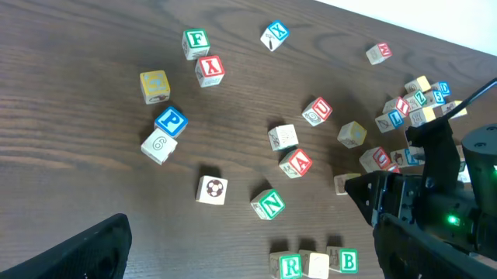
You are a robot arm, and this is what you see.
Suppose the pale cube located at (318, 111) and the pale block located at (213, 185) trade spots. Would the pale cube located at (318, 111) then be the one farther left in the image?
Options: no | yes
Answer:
yes
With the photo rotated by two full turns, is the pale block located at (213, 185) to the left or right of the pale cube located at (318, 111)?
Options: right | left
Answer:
left
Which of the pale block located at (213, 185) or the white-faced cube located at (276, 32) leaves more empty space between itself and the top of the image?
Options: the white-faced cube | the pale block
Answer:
the pale block
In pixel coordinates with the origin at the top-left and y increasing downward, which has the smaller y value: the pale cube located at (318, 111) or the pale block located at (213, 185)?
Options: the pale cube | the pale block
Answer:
the pale cube
